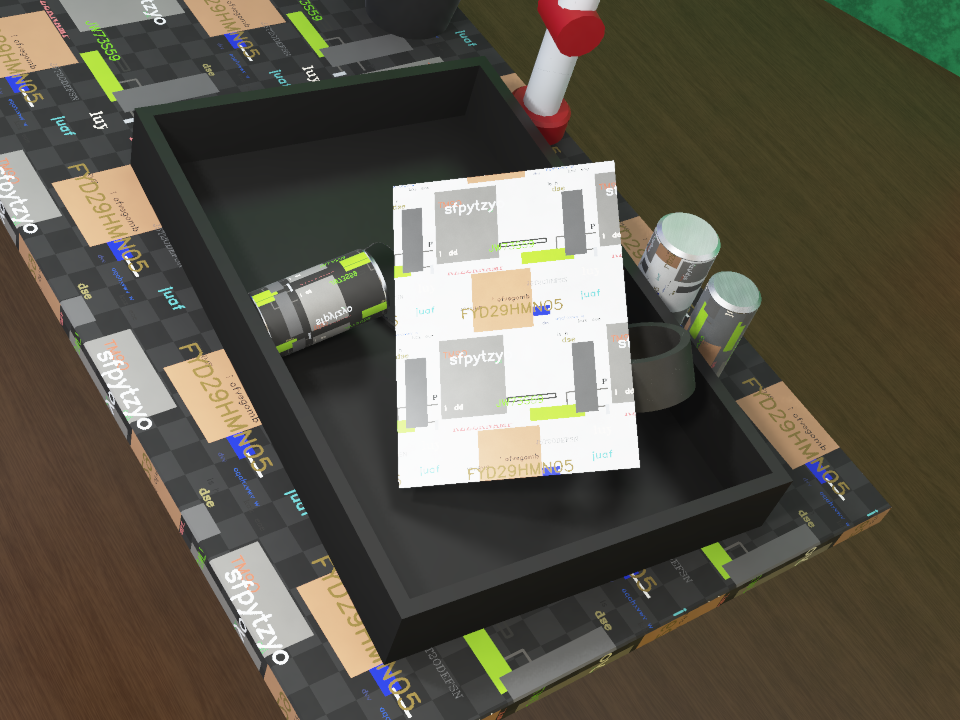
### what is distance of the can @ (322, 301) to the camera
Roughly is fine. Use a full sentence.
Judging by eye, the can @ (322, 301) is 1.3 m from the camera.

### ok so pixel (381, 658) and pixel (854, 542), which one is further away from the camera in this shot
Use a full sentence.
As for pixel (381, 658) and pixel (854, 542), the farther away is pixel (854, 542).

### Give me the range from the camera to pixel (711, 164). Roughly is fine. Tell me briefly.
Pixel (711, 164) has a depth from the camera of 3.2 m.

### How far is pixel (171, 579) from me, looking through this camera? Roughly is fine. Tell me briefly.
The distance from the camera to pixel (171, 579) is 2.2 m.

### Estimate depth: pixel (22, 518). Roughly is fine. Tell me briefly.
From the lens, pixel (22, 518) is about 2.2 m away.

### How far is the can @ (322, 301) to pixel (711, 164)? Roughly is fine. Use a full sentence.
The straight-line distance between the can @ (322, 301) and pixel (711, 164) is 2.0 m.

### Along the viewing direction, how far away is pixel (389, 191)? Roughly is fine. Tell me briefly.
The depth at pixel (389, 191) is 1.5 m.

